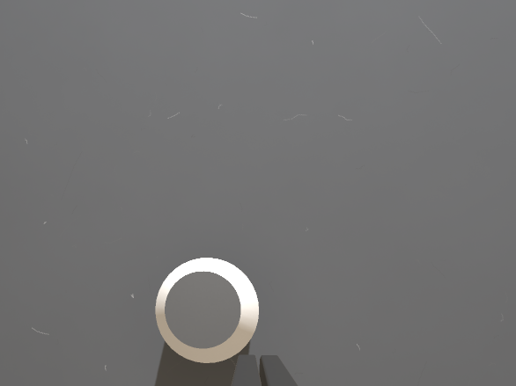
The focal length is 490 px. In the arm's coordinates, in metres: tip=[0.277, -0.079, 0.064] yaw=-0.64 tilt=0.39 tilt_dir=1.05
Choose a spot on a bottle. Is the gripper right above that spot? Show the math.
Bottle: pixel (207, 310)
Spot straight below the gripper: (244, 345)
Gap right in the picture ≈ -0.016 m
Gap up in the picture ≈ 0.014 m
Picture right, in the arm's axes = (cos(yaw), sin(yaw)) = (cos(-0.64), sin(-0.64)) = (0.802, -0.597)
Picture up, in the arm's axes = (-sin(yaw), cos(yaw)) = (0.597, 0.802)
Move = gap right × picture right + gap up × picture up = -0.016 × (0.802, -0.597) + 0.014 × (0.597, 0.802) = (-0.004, 0.021) m
Target = tip + move = (0.277, -0.079) + (-0.004, 0.021) = (0.273, -0.058) m
Distance to move = √((-0.004)² + 0.021²) = 0.021 m
Lined up (within 0.02 m)? 0.021 ≥ 0.02, so no
